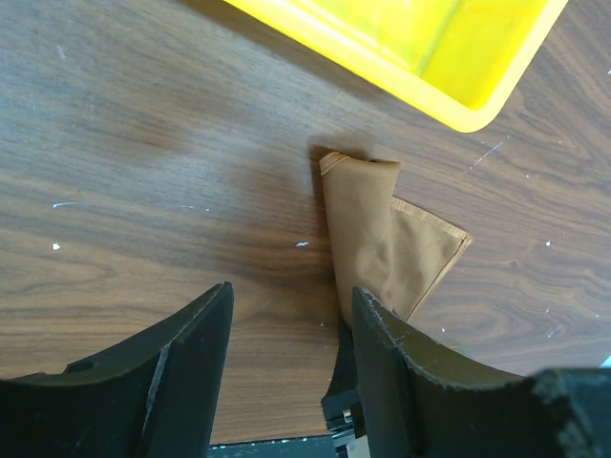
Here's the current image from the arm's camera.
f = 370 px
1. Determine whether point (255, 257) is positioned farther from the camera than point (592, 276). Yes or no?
No.
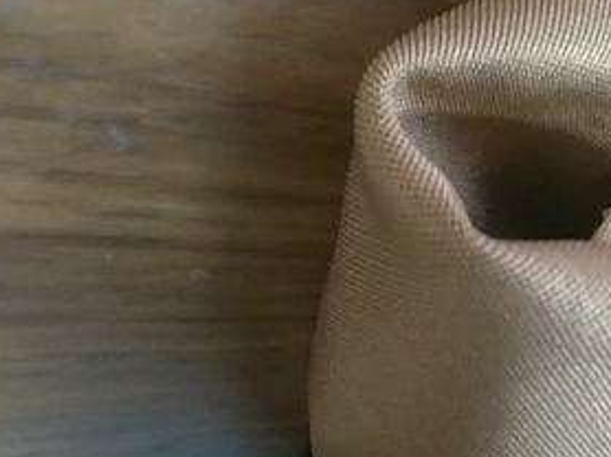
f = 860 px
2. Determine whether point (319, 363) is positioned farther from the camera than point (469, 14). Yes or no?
Yes.
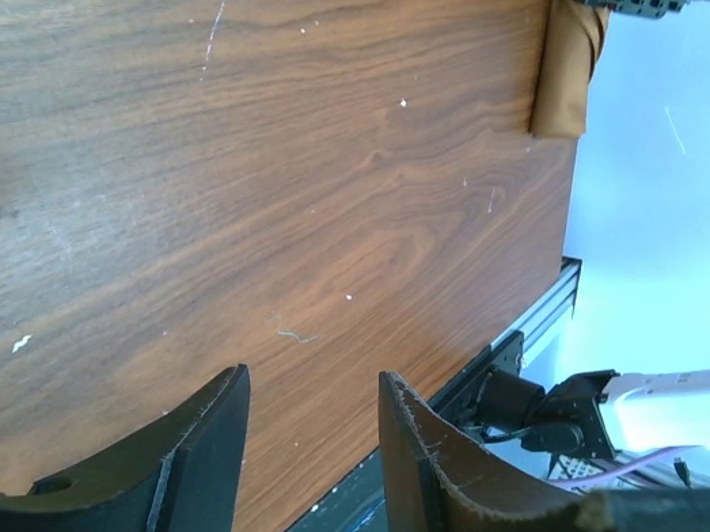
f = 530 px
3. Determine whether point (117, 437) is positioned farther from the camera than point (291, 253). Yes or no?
No.
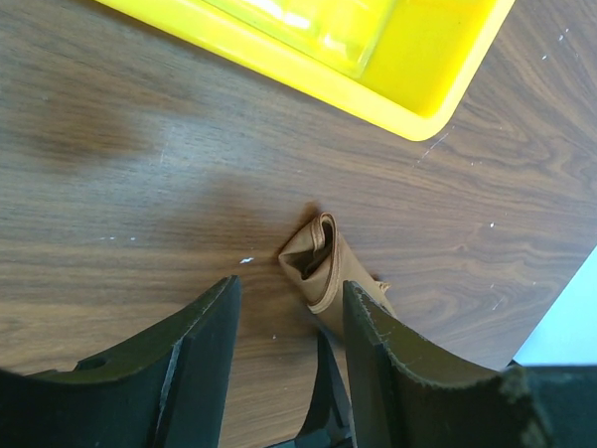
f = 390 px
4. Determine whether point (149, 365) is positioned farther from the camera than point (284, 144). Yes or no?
No.
